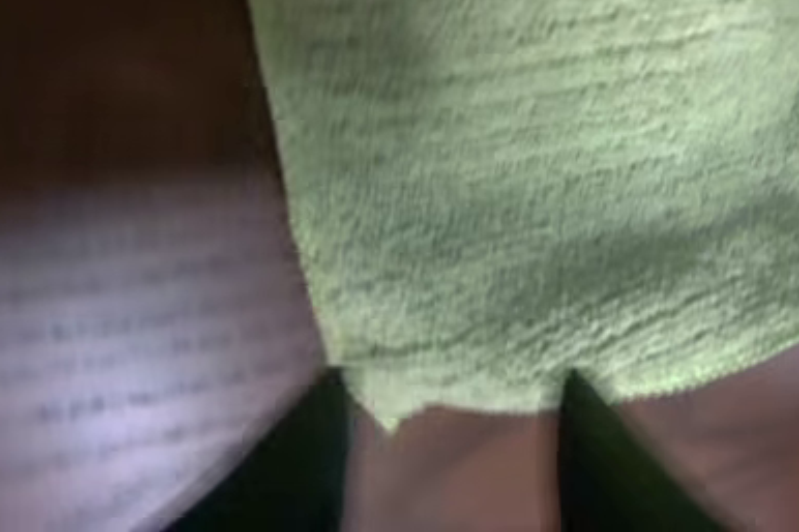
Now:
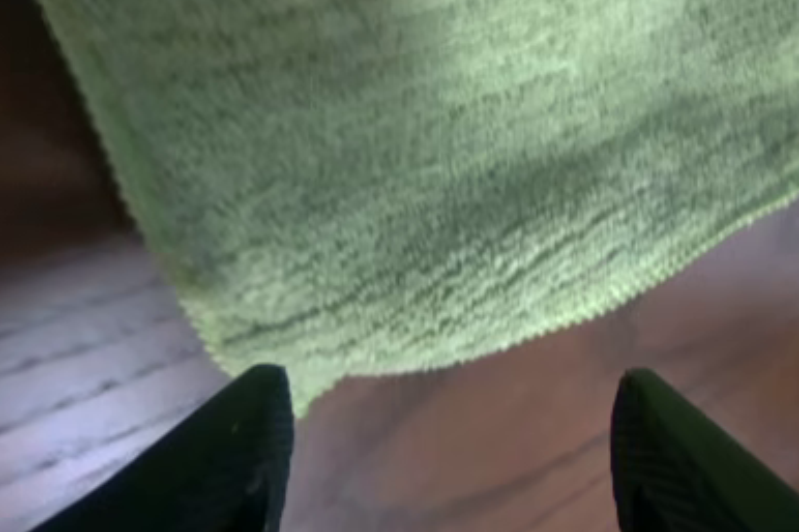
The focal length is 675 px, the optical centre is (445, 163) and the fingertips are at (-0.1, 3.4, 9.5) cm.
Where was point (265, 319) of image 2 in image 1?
[384, 343]
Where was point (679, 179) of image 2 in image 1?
[772, 273]
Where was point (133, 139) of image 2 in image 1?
[307, 173]
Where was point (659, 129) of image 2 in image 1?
[757, 222]
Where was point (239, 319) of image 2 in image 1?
[362, 340]
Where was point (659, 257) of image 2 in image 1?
[744, 345]
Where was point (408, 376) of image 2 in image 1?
[492, 415]
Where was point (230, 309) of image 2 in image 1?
[357, 329]
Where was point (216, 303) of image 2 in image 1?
[346, 322]
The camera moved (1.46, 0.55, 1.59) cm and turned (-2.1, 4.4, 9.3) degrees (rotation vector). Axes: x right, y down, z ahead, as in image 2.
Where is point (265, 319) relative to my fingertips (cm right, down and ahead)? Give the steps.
In image 1: (384, 343)
Lens distortion: small
With the camera's turn undone = (384, 343) rotated by (2.1, -4.4, -9.3) degrees = (360, 330)
Parallax in x = 360 - 265 = 95 px
Pixels from centre = 360 - 445 = -85 px
Depth = (focal length * move right - pixels from centre * move ahead) / parallax = (675 * 1.46 - (-85) * 1.59) / 95 = (985.5 - (-135.15)) / 95 = 1120.65 / 95 = 11.8 cm
Right of the camera = (x - centre x) * depth / focal length = (265 - 445) * 11.8 / 675 = -3.1 cm
Down from the camera = (y - centre y) * depth / focal length = (319 - 163) * 11.8 / 675 = 2.7 cm
Offset = (right, down, depth) - fingertips = (-3.1, 2.7, 11.8) - (-0.1, 3.4, 9.5) = (-3.0, -0.7, 2.3) cm
Would the fingertips close on that exact spot? no
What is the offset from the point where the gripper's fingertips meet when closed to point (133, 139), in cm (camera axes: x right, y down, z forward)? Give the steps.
In image 1: (307, 173)
Lens distortion: small
With the camera's turn undone = (307, 173) rotated by (2.1, -4.4, -9.3) degrees = (254, 175)
Parallax in x = 254 - 133 = 121 px
Pixels from centre = 254 - 445 = -191 px
Depth = (focal length * move right - pixels from centre * move ahead) / parallax = (675 * 1.46 - (-191) * 1.59) / 121 = (985.5 - (-303.69)) / 121 = 1289.19 / 121 = 10.7 cm
Right of the camera = (x - centre x) * depth / focal length = (133 - 445) * 10.7 / 675 = -4.9 cm
Down from the camera = (y - centre y) * depth / focal length = (139 - 163) * 10.7 / 675 = -0.4 cm
Offset = (right, down, depth) - fingertips = (-4.9, -0.4, 10.7) - (-0.1, 3.4, 9.5) = (-4.8, -3.8, 1.2) cm
Would the fingertips close on that exact spot? no
